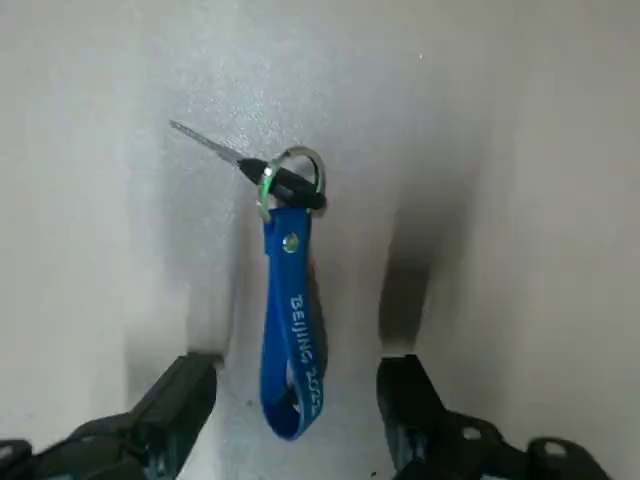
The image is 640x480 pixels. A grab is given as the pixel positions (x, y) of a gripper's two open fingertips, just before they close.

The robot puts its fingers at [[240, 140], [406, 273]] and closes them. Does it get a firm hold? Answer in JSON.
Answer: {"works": false, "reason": "slips"}

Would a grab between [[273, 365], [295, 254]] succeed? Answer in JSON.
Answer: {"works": false, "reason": "too_narrow"}

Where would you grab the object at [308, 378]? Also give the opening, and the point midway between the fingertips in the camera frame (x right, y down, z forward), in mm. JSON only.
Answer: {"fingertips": [[234, 340], [334, 280]], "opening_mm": 49, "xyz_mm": [-16, 28, 160]}

